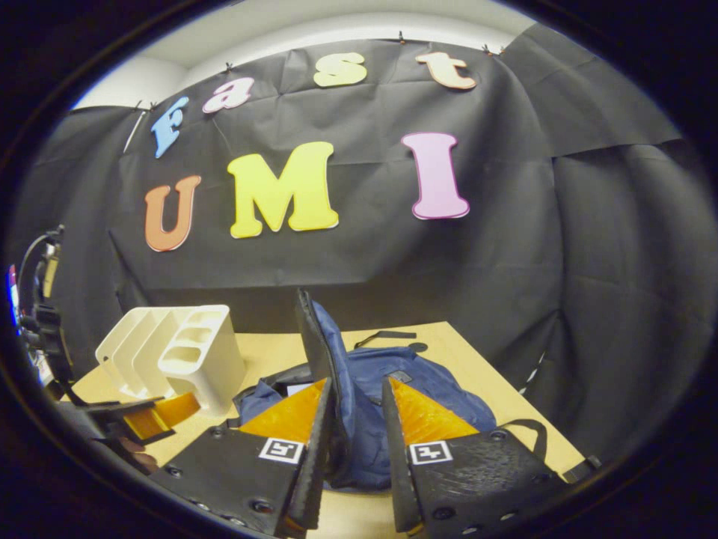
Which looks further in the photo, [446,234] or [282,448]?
[446,234]

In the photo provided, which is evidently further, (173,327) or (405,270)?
(405,270)

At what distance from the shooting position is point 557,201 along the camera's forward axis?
0.562m

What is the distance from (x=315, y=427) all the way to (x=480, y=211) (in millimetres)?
733

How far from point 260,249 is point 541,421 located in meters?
0.856

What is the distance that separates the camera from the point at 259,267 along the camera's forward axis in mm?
719

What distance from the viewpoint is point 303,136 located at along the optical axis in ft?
2.198

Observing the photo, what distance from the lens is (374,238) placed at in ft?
2.243

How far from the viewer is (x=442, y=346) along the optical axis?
619mm

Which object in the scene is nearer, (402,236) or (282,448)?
(282,448)

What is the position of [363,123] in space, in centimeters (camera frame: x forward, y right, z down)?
(65.8, 1.6, -53.0)

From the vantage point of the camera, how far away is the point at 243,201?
70.1cm

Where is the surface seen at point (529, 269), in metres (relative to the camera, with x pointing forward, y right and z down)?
(0.644, 0.537, -0.016)

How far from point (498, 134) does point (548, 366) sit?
0.925 metres

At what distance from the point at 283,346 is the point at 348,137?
747 millimetres

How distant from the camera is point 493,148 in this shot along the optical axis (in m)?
0.602

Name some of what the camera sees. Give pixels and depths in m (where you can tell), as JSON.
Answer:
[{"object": "bookshelf", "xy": [183, 352], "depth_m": 0.352}, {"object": "bag strap", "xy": [539, 439]}]

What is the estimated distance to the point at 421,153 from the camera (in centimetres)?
62.6
